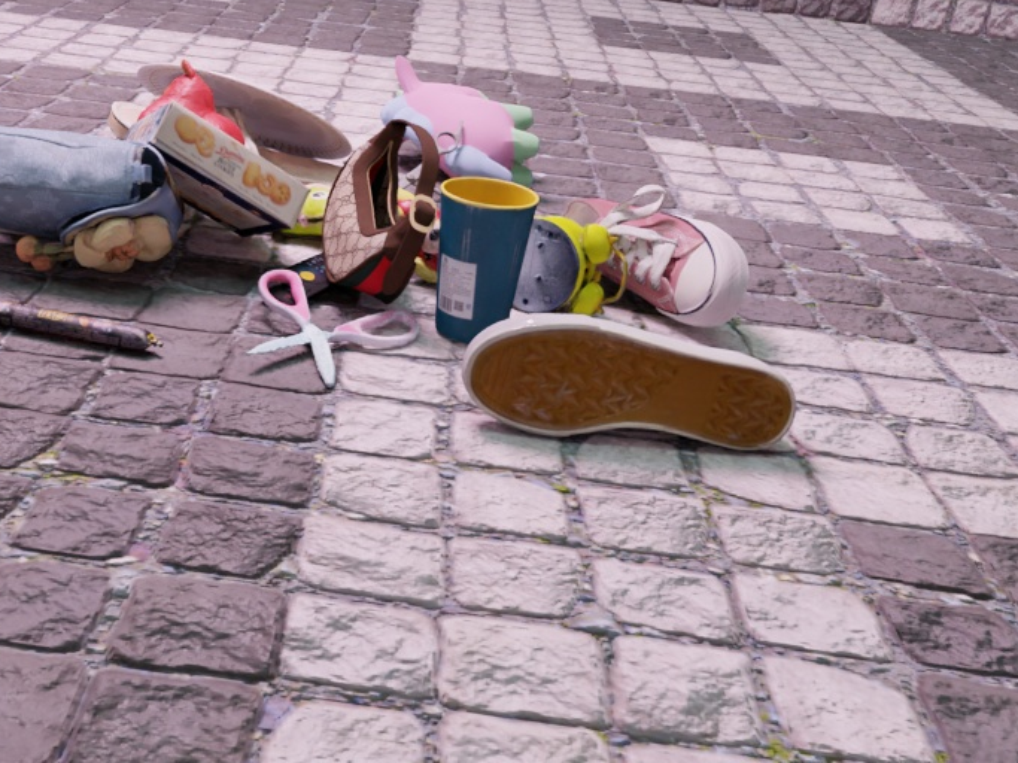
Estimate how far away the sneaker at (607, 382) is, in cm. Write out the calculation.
Edges: (462, 367), (793, 393)
Real size across the line of sight ≈ 23.7 cm
Size in pixels = √((793 − 462)² + (393 − 367)²) = 332 px
Focal length ≈ 1370 px
Depth = focal length × real size ÷ size in pixels = 1370 × 23.7 ÷ 332 = 97.8 cm
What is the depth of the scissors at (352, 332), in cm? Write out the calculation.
Edges: (258, 278), (416, 338)
Real size across the line of sight ≈ 13.2 cm
Size in pixels = √((416 − 258)² + (338 − 278)²) = 169 px
Depth = focal length × real size ÷ size in pixels = 1370 × 13.2 ÷ 169 = 107.0 cm
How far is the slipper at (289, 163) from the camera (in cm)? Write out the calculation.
Edges: (108, 113), (338, 170)
Real size across the line of sight ≈ 24.2 cm
Size in pixels = √((338 − 108)² + (170 − 113)²) = 237 px
Depth = focal length × real size ÷ size in pixels = 1370 × 24.2 ÷ 237 = 139.9 cm
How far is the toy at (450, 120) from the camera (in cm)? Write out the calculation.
Edges: (380, 114), (533, 176)
Real size across the line of sight ≈ 18.5 cm
Size in pixels = √((533 − 380)² + (176 − 114)²) = 165 px
Depth = focal length × real size ÷ size in pixels = 1370 × 18.5 ÷ 165 = 153.6 cm
